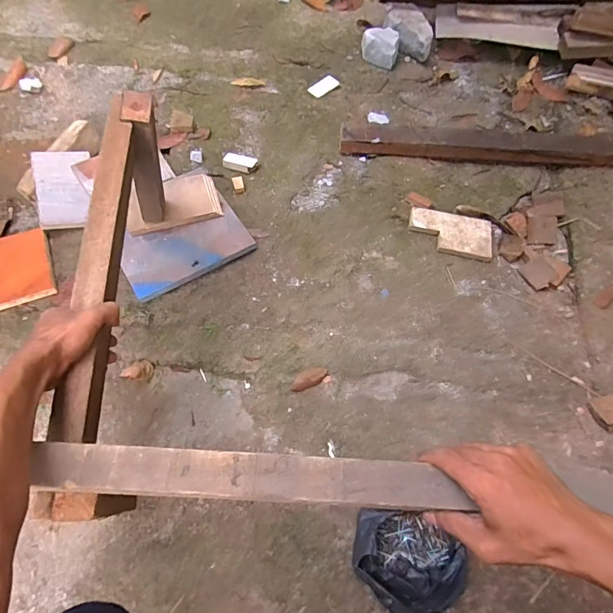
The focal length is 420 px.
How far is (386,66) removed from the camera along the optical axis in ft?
3.645

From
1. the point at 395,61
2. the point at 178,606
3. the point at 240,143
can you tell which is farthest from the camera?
the point at 395,61

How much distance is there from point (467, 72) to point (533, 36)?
19.7 cm

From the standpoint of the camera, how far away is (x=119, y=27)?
1165 millimetres

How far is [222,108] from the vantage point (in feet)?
3.427

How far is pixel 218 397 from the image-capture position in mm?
729

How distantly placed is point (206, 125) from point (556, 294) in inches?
34.37

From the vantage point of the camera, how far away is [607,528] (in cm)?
31.9

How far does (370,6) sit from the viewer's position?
4.054ft

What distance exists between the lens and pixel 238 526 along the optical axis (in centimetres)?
63.7

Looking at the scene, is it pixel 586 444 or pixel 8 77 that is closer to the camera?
pixel 586 444

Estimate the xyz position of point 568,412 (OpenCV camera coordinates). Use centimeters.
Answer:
(45.9, 18.5, 72.9)

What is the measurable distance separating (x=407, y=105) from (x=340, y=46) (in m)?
0.277

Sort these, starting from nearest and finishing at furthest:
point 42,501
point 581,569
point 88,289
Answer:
point 581,569
point 42,501
point 88,289

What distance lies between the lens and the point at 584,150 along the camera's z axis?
0.939m

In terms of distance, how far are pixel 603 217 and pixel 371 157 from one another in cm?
52.6

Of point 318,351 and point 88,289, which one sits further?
point 318,351

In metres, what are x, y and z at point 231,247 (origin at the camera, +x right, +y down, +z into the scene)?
(-0.150, -0.117, 0.827)

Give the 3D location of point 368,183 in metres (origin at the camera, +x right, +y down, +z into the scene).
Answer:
(0.142, -0.283, 0.954)

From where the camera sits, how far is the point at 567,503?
13.06 inches

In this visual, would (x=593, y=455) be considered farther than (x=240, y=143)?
No

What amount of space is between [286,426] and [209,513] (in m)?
0.177

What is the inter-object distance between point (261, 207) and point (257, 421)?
0.458m
